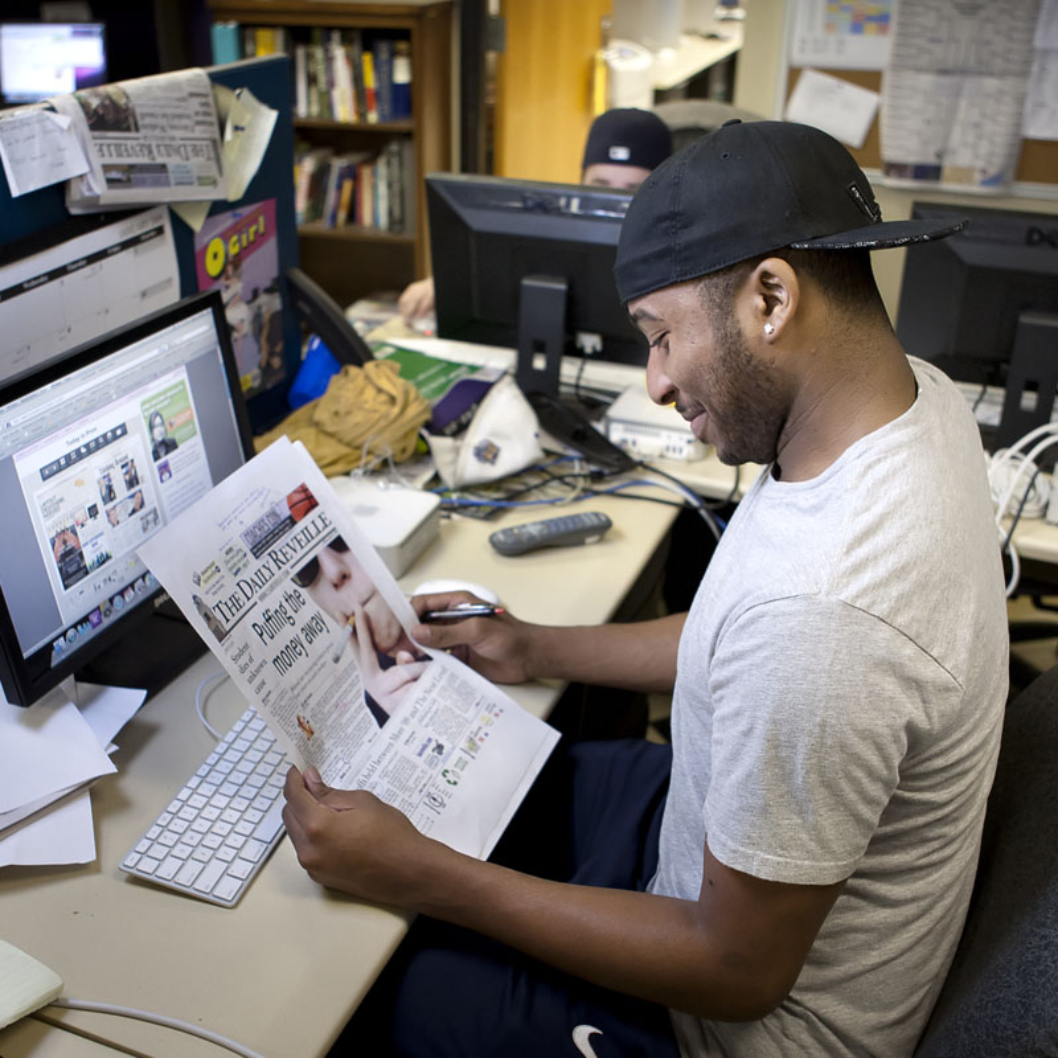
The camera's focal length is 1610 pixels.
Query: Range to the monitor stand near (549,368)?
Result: 7.2 feet
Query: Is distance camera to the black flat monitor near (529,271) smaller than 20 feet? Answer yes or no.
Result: Yes
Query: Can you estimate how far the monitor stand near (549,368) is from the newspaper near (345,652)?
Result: 2.6 feet
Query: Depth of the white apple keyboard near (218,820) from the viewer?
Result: 4.7 feet
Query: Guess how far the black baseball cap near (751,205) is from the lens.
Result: 4.2 feet
